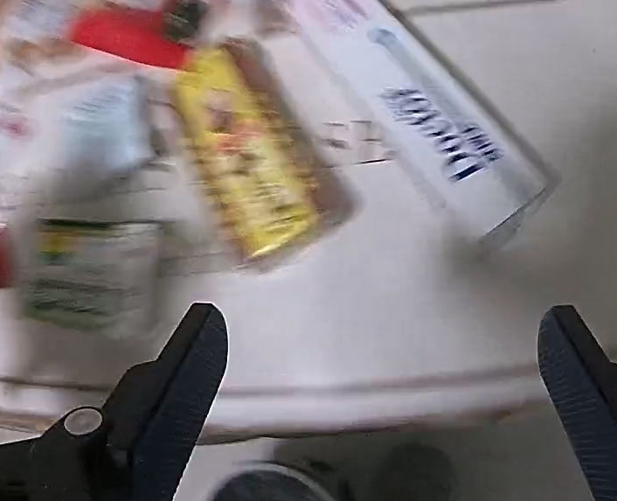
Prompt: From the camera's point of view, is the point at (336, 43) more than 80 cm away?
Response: No

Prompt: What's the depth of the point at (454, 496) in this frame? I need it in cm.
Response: Approximately 96.4 cm

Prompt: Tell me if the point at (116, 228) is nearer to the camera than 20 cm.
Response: No

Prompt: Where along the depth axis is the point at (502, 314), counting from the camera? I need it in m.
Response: Approximately 0.270 m

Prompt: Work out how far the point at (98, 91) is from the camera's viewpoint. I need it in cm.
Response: Approximately 37.3 cm

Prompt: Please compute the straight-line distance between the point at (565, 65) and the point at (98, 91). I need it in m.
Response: Approximately 0.330 m

